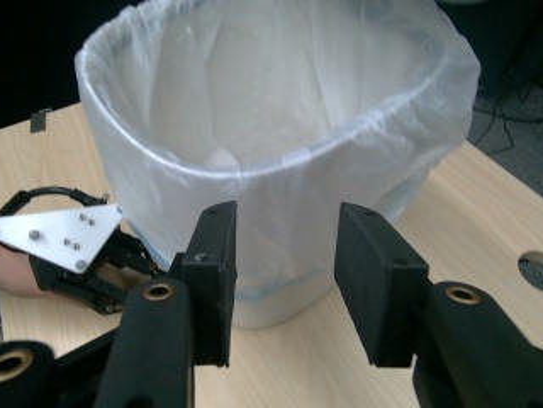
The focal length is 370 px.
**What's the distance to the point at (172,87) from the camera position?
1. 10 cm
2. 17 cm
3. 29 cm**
3. 29 cm

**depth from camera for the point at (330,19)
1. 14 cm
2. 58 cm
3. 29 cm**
3. 29 cm

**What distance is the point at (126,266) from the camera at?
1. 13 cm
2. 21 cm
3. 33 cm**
3. 33 cm

